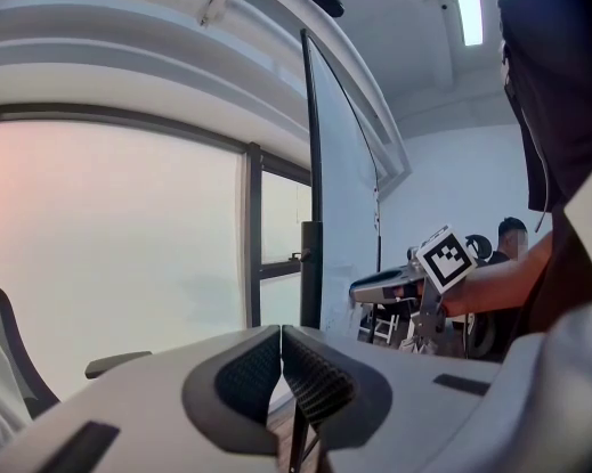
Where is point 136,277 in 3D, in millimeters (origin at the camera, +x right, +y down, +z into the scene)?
(-818, 209, 658)

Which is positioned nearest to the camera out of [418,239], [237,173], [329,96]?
[329,96]

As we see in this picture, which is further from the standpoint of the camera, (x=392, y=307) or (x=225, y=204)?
(x=225, y=204)

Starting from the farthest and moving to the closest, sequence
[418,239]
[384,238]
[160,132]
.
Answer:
[384,238] > [418,239] > [160,132]

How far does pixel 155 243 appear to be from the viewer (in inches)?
29.31

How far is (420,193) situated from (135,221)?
9.430 ft

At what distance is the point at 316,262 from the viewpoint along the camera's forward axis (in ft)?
0.950

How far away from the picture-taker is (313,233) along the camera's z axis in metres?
0.292

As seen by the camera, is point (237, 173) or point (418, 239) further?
point (418, 239)

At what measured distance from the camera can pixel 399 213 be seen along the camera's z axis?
221.3cm

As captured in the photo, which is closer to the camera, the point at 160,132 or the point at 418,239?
the point at 160,132

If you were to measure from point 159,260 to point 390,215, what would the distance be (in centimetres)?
260.9

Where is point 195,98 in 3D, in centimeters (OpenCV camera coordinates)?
(-46.2, -67.5, 61.9)

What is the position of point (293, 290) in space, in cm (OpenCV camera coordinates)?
(-1.5, 45.6, 142.3)

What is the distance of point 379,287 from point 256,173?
1.102m

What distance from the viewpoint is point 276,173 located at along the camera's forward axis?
129.5 cm

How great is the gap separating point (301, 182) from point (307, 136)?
1.483 ft

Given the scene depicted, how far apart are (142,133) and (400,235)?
2.792m

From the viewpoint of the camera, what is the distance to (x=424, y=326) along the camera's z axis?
0.219 metres

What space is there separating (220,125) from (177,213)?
0.583 meters

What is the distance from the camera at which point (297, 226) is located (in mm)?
1501

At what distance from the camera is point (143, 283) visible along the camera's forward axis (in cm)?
68.4

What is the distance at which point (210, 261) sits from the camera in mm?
983
